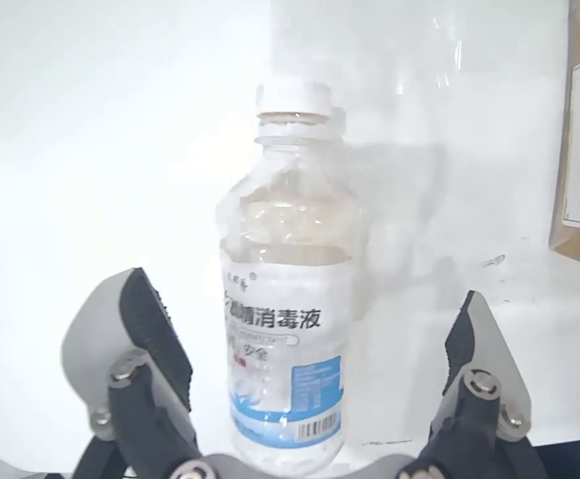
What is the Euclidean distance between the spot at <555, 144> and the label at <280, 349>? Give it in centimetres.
The spot at <555, 144> and the label at <280, 349> are 17.5 centimetres apart.
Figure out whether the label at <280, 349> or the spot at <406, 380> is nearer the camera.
Between the spot at <406, 380> and the label at <280, 349>, the one that comes first in depth is the label at <280, 349>.
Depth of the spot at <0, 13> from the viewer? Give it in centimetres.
The z-distance from the camera to the spot at <0, 13> is 17.9 centimetres.
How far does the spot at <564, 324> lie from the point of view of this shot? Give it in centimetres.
From where the picture was taken, the spot at <564, 324> is about 17.2 centimetres away.
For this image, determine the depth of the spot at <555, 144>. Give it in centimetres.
In this image, the depth of the spot at <555, 144> is roughly 15.5 centimetres.
